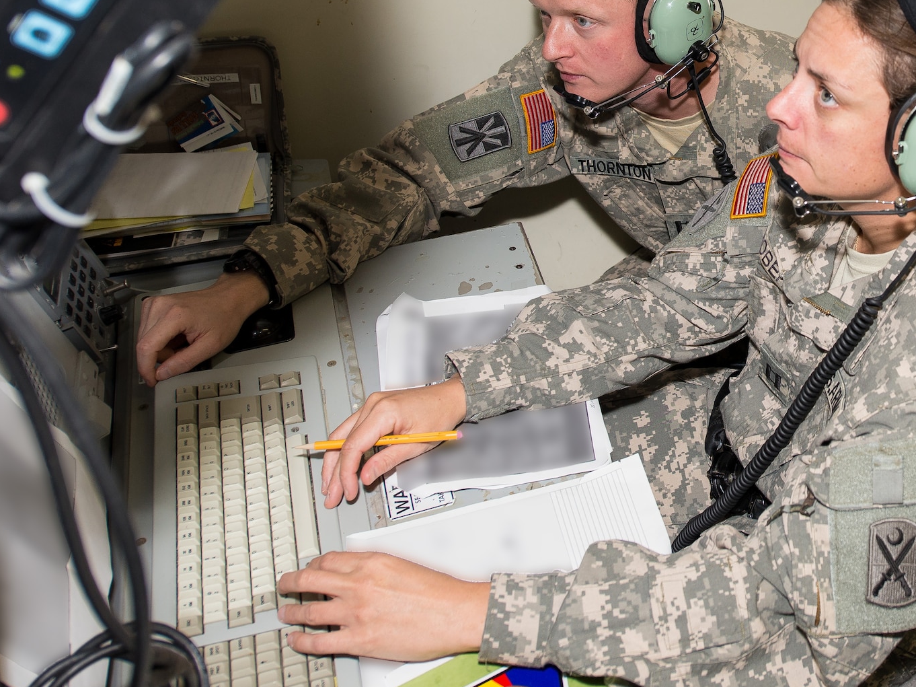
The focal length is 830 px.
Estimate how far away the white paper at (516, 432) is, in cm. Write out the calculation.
Edge pixels: (402, 463), (607, 462)
Physical size ≈ 27.5 cm
Size in pixels = √((607 − 402)² + (463 − 462)²) = 205 px
Distance = focal length × physical size ÷ size in pixels = 830 × 27.5 ÷ 205 = 111.3 cm
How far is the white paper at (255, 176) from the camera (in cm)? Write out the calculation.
Edge pixels: (231, 145), (259, 202)
Physical size ≈ 10.9 cm
Size in pixels = √((259 − 231)² + (202 − 145)²) = 64 px
Distance = focal length × physical size ÷ size in pixels = 830 × 10.9 ÷ 64 = 141.4 cm
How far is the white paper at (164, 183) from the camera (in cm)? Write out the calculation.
Edge pixels: (102, 185), (249, 180)
Physical size ≈ 23.8 cm
Size in pixels = √((249 − 102)² + (185 − 180)²) = 147 px
Distance = focal length × physical size ÷ size in pixels = 830 × 23.8 ÷ 147 = 134.4 cm
